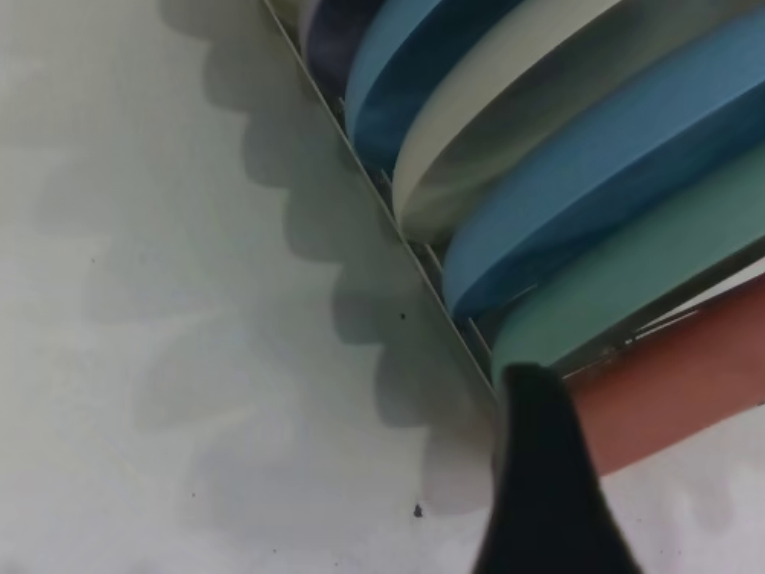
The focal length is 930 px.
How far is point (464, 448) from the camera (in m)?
0.356
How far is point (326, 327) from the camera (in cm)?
35.3
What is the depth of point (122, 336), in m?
0.317
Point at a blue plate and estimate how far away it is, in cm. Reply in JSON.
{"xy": [727, 92], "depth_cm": 23.4}
